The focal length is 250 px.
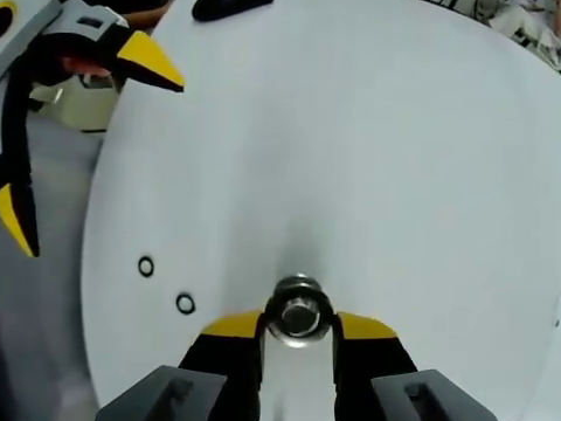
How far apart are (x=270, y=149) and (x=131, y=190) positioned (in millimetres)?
139

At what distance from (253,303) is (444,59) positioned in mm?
338

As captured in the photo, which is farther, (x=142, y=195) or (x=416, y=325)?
(x=142, y=195)

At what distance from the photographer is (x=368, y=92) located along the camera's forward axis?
8.11 inches

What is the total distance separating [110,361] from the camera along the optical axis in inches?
7.04

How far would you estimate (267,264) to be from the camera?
0.186 m

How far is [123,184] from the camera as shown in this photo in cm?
21.0

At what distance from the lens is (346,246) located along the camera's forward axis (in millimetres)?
184

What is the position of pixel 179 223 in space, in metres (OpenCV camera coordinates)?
(-0.085, 0.011, 0.197)

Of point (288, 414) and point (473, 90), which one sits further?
point (473, 90)

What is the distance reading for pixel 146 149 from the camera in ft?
0.702

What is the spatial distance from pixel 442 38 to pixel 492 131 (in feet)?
0.481

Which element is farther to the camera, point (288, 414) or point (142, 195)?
point (142, 195)

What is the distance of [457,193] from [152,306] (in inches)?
11.45

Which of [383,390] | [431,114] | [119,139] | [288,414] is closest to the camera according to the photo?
[383,390]

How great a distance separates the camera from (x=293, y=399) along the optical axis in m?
0.164

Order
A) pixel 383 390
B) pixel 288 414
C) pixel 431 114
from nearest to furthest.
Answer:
pixel 383 390, pixel 288 414, pixel 431 114

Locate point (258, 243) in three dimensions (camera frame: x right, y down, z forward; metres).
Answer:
(-0.017, 0.026, 0.189)

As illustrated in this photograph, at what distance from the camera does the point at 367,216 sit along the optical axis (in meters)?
0.187

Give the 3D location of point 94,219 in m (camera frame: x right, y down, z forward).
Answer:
(-0.196, 0.010, 0.207)

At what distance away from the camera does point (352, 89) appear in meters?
0.208

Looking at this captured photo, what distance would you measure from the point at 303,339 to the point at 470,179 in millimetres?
205

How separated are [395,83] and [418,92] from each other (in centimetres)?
2.7
